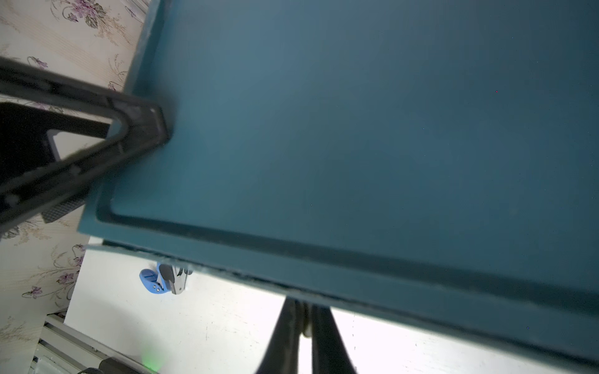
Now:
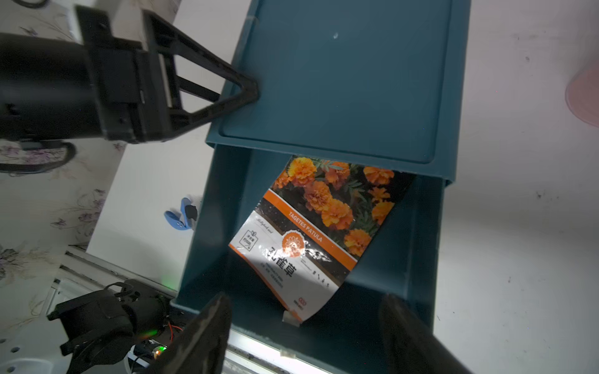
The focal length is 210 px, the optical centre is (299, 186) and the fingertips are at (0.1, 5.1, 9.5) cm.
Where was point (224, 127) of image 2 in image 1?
[112, 198]
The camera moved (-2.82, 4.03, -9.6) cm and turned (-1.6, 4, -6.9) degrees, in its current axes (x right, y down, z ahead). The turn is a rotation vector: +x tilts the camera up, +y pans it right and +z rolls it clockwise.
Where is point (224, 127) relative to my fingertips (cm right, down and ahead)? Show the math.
Match in image 1: (112, 198)
Lens distortion: small
Without the rotation = (112, 198) rotated by (1.6, -4, 6.9) degrees = (84, 168)
Disparity in x = 84 - 224 = -140 px
Pixels from centre = 84 - 299 = -215 px
Depth = (focal length × move right - pixels from centre × move ahead) / disparity = (210 × (-2.82) - (-215) × (-9.6)) / (-140) = (-592.2 - 2064) / (-140) = -2656.2 / (-140) = 19.0 cm
Right of the camera ≈ -6.7 cm
Down from the camera ≈ -4.9 cm
From the fingertips = (right, down, depth) - fingertips = (-6.7, -4.9, 19.0) - (0.1, 5.1, 9.5) = (-6.8, -10.0, 9.5) cm
Between the fingers? no
